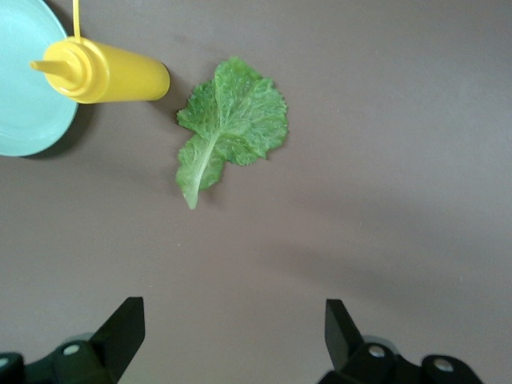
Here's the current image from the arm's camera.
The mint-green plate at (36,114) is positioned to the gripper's left.
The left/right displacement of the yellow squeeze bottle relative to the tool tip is 11.0 cm to the left.
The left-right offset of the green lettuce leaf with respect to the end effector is 1.3 cm to the left.
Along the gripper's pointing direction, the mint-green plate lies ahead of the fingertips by 23.6 cm.
